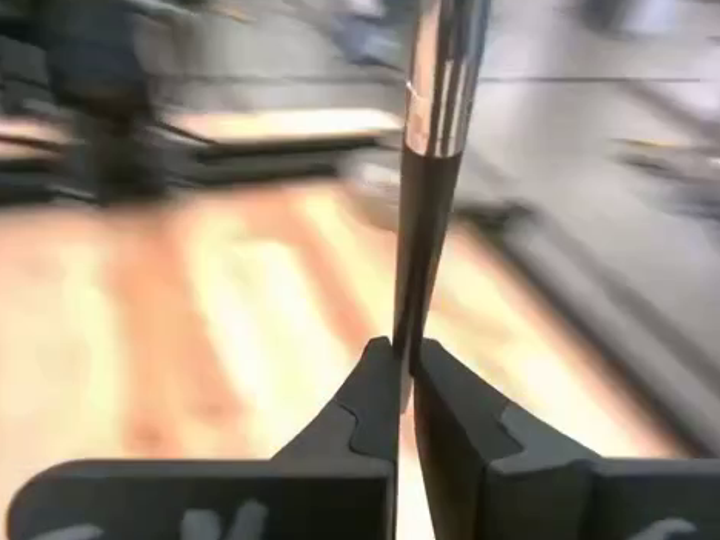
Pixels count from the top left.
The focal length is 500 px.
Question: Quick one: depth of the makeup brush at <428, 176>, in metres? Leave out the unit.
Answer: 0.073

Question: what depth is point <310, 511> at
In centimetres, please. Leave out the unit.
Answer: 3.6

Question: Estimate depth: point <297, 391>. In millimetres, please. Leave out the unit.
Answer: 383

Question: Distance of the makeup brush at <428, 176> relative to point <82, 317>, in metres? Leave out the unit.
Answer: 0.403

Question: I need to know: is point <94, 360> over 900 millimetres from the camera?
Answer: Nope

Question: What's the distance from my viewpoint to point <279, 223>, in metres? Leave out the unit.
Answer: 0.534

